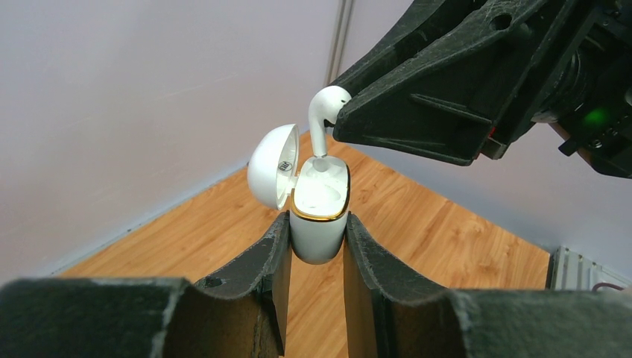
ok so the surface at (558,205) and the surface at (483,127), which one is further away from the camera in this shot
The surface at (558,205) is further.
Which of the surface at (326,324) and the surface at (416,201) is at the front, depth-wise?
That's the surface at (326,324).
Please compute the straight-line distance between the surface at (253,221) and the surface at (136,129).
About 27.9 centimeters apart.
